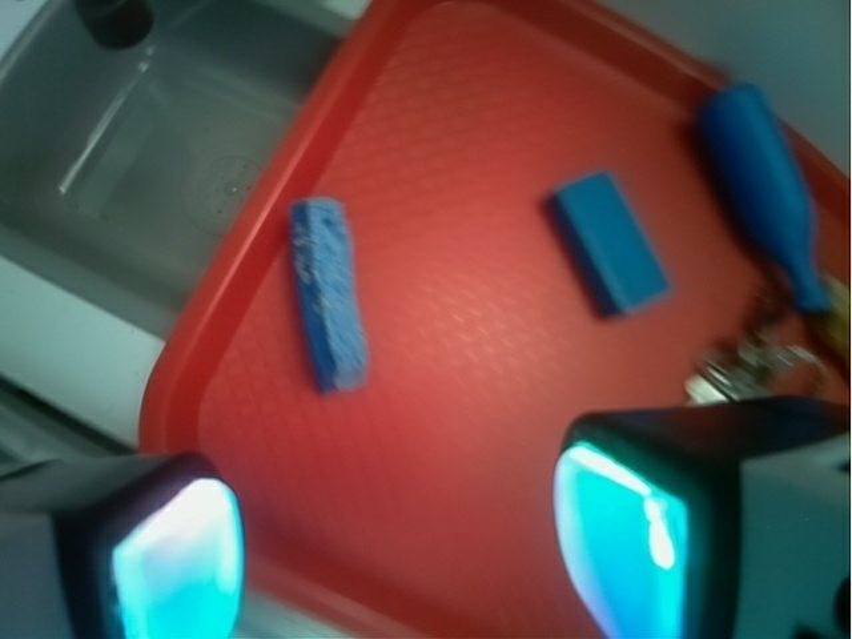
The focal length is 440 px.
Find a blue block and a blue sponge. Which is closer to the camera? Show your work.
Blue block: at (599, 226), depth ≈ 18.8 cm
Blue sponge: at (321, 229), depth ≈ 16.6 cm
Compare the depths: 16.6 < 18.8
Answer: blue sponge
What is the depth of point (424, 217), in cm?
19.9
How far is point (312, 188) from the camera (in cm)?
19.5
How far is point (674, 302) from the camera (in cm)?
20.4
